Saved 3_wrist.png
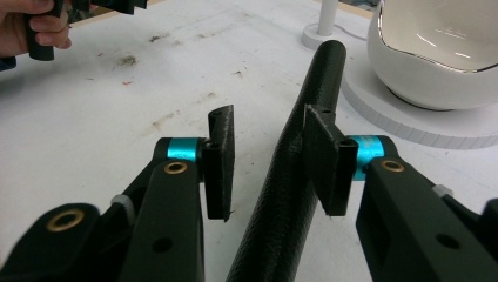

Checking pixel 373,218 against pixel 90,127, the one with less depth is pixel 373,218.
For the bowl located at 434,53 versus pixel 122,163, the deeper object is the bowl located at 434,53.
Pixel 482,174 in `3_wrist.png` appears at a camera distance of 20.0 cm.
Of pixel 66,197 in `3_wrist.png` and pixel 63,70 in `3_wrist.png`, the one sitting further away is pixel 63,70 in `3_wrist.png`.
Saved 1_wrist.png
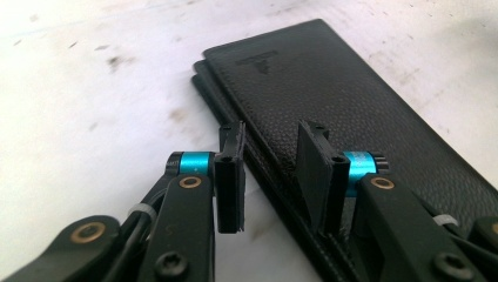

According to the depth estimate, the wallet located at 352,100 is 14.4 cm from the camera.
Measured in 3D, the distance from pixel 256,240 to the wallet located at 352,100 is 9.3 cm.
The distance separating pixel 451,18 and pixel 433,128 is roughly 15.8 cm.
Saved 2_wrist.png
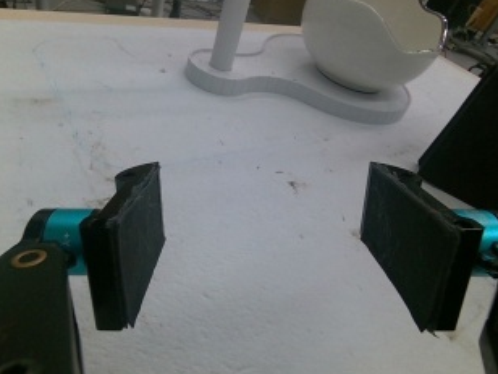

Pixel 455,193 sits 28.2 cm from the camera.
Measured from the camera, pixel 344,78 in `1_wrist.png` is 15.6 cm away.
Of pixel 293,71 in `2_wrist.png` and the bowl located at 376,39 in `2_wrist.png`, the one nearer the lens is the bowl located at 376,39 in `2_wrist.png`.
